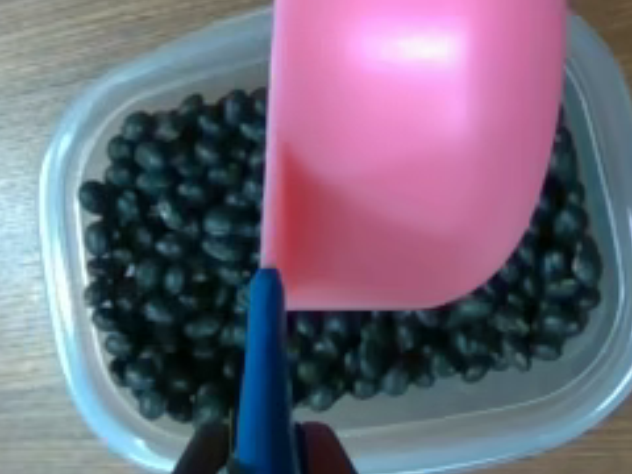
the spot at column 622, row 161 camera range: 20.0 cm
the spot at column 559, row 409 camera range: 20.3 cm
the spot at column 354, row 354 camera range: 24.9 cm
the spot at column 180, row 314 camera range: 24.7 cm
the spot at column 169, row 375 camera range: 24.3 cm
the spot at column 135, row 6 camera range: 31.1 cm
